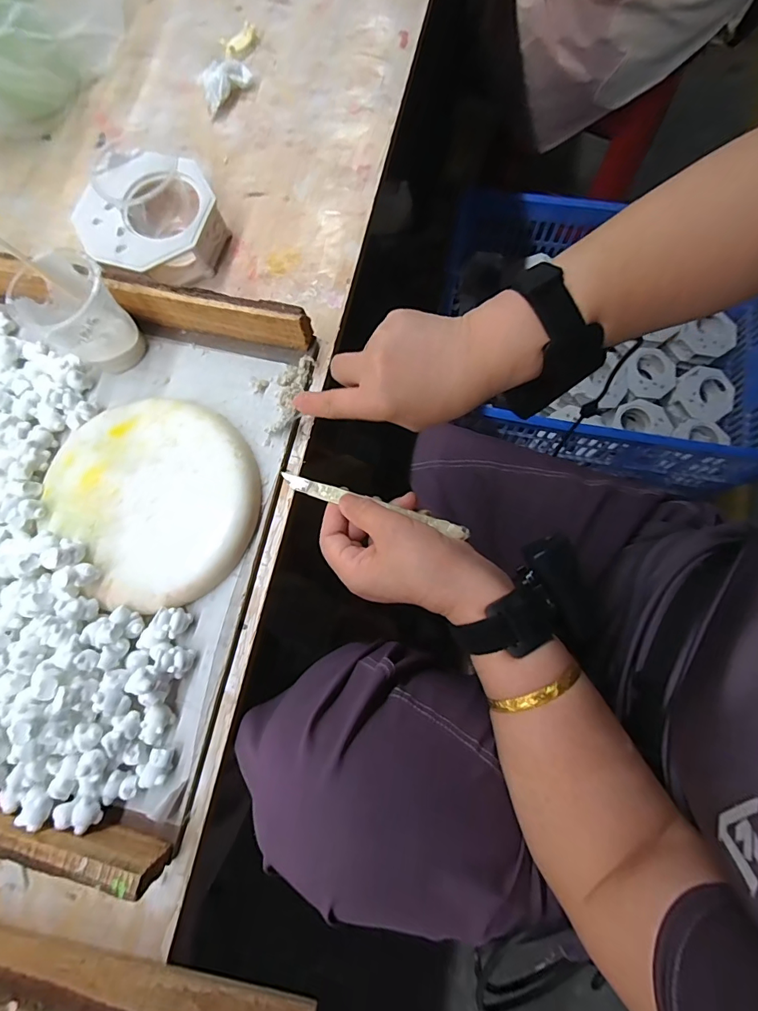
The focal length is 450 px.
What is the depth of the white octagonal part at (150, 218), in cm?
39.6
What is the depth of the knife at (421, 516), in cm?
33.7
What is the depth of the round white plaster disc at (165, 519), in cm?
34.1
